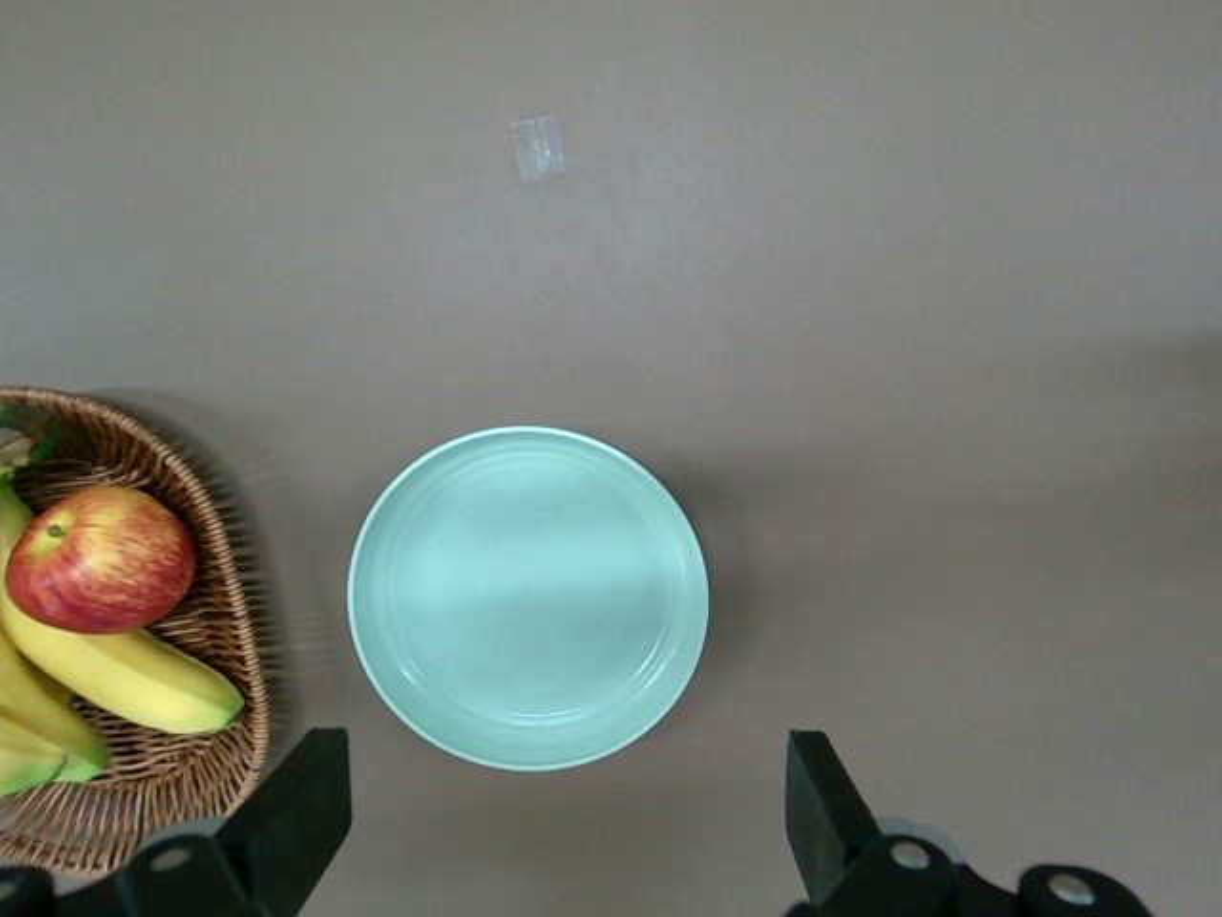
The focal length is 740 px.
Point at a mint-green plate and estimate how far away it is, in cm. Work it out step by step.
Location: (527, 581)
Edge pixels: (348, 597), (707, 597)
Size in pixels = 707 − 348 = 359 px
Real size ≈ 19.6 cm
Distance from the camera = focal length × real size / size in pixels = 740 × 19.6 / 359 = 40.4 cm
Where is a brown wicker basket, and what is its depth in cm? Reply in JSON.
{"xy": [69, 830], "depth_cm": 42.9}
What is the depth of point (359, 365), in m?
0.41
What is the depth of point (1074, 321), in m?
0.40
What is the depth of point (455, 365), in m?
0.41
